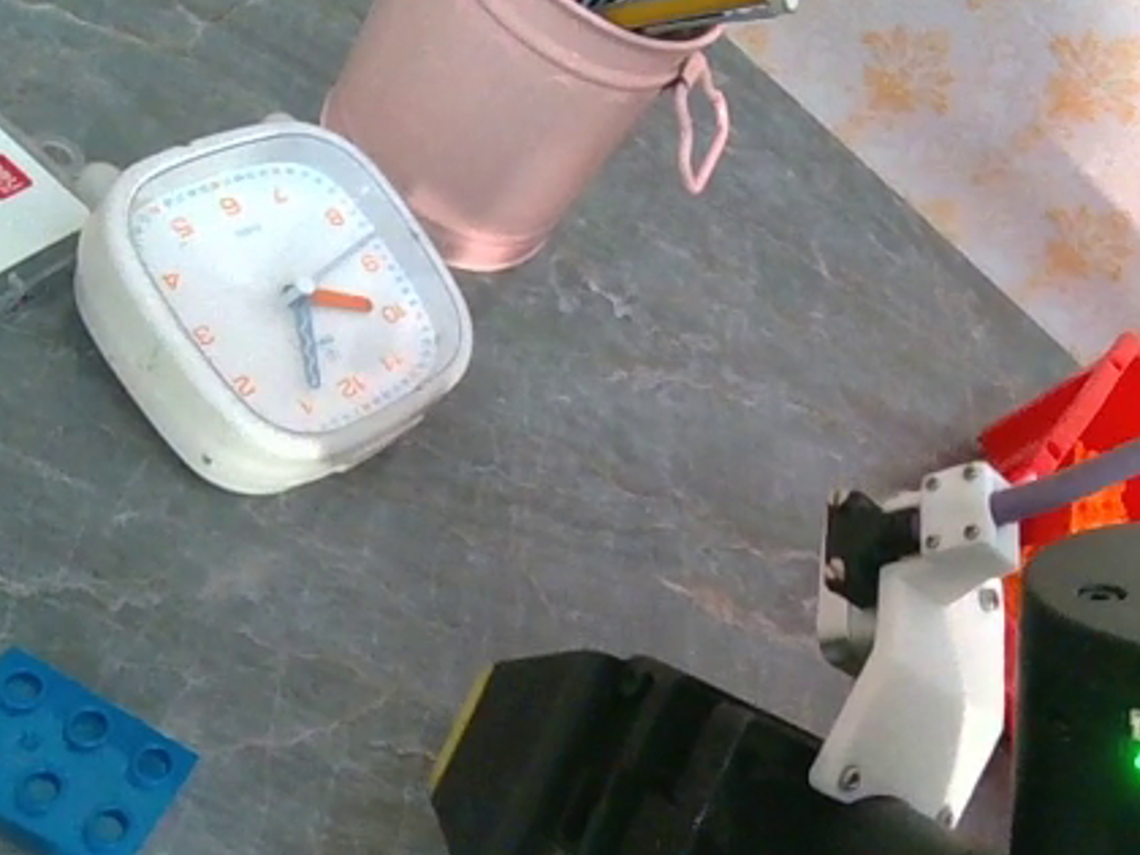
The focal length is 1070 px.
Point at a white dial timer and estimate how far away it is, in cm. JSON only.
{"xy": [267, 299], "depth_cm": 29.2}
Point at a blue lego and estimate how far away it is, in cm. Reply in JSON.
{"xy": [50, 764], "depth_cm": 23.0}
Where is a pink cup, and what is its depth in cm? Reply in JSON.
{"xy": [489, 90], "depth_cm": 31.7}
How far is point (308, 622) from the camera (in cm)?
29.6
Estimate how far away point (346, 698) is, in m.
0.29
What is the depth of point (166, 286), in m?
0.28
